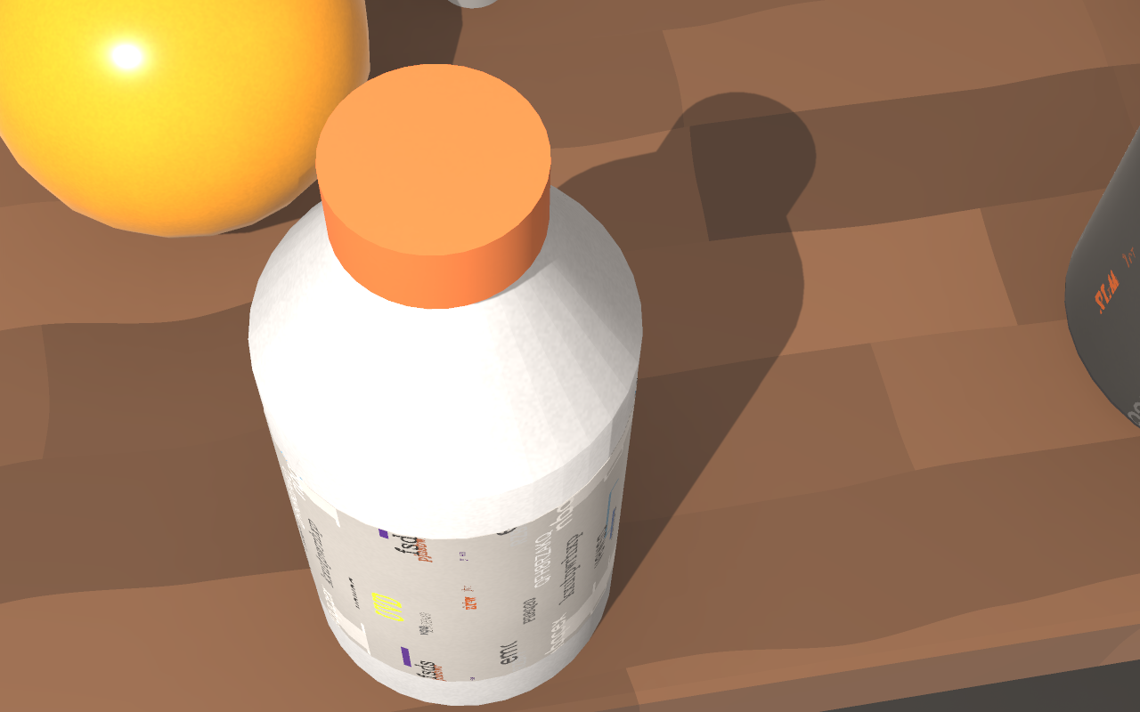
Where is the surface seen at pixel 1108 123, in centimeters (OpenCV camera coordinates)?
(12.6, -5.4, 39.3)

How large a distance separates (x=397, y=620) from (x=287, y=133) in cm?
10.2

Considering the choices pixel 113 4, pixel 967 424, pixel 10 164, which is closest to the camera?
pixel 113 4

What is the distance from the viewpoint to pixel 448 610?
0.28m

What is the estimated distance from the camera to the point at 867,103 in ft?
1.29

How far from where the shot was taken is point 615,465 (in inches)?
10.42

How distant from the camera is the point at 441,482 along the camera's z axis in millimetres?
236

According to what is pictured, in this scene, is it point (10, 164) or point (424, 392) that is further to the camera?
point (10, 164)

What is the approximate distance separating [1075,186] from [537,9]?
133 millimetres

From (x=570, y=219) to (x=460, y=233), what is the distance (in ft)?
0.12

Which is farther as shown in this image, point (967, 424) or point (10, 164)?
point (10, 164)

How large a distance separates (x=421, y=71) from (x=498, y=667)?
0.411ft

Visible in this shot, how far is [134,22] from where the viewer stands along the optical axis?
12.27 inches

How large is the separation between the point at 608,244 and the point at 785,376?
0.372 feet

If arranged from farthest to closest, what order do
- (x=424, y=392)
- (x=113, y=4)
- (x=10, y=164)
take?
1. (x=10, y=164)
2. (x=113, y=4)
3. (x=424, y=392)

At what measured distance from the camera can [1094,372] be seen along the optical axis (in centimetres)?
35.3

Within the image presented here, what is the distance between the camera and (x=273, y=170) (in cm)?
33.4

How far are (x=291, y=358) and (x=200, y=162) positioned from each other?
0.323 feet

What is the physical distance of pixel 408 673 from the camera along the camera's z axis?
30.9 centimetres

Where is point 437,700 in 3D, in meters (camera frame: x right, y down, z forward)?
(-0.025, 0.066, 0.320)

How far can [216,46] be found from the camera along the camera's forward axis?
0.32m

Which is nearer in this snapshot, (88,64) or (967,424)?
(88,64)

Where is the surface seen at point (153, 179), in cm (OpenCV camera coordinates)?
(-8.0, -3.4, 32.5)
